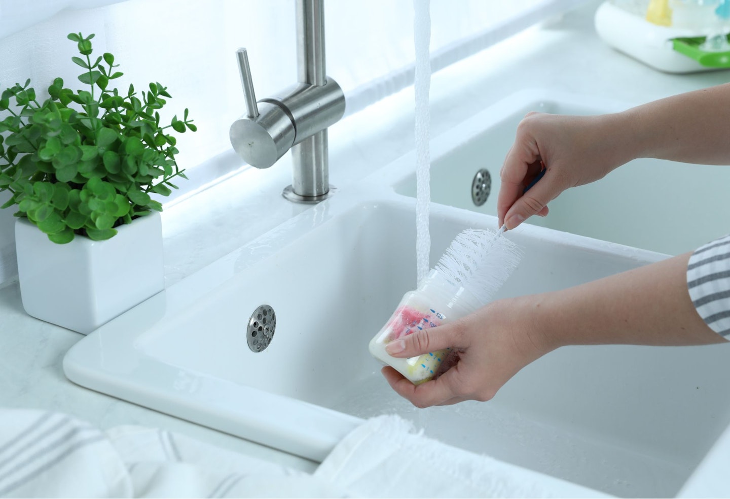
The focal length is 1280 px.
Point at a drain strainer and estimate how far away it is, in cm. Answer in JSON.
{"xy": [260, 328], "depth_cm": 132.9}
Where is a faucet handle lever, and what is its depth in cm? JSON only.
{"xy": [247, 83], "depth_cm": 132.1}
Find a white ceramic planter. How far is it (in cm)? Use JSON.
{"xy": [88, 273], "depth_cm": 116.3}
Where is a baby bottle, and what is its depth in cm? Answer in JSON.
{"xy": [423, 317], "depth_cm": 115.1}
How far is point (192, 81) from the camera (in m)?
1.498
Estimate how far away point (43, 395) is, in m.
1.109
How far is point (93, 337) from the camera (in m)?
1.164
